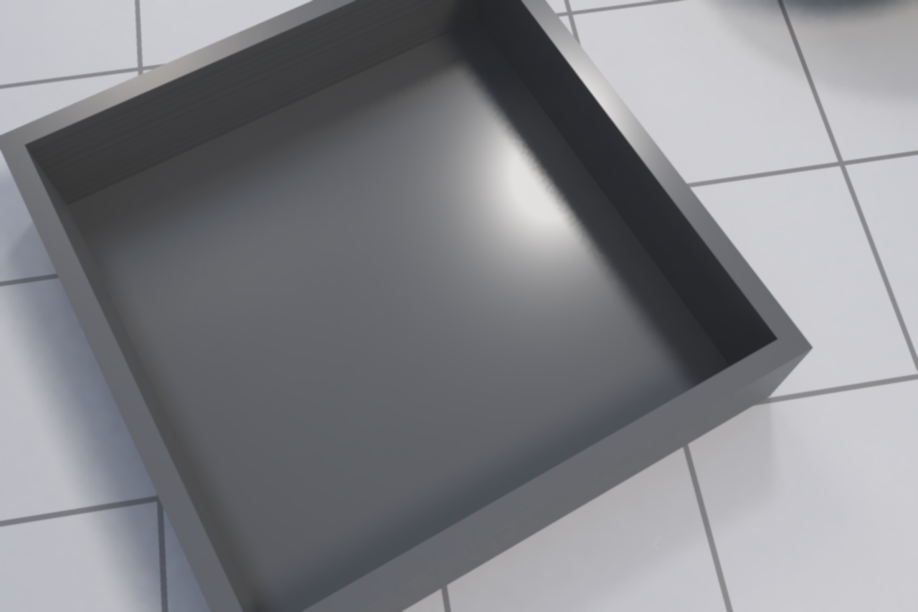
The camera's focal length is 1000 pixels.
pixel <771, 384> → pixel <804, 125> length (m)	0.077
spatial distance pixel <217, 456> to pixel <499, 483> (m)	0.059
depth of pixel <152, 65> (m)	0.253
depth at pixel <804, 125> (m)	0.247
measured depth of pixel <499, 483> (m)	0.207
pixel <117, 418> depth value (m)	0.215
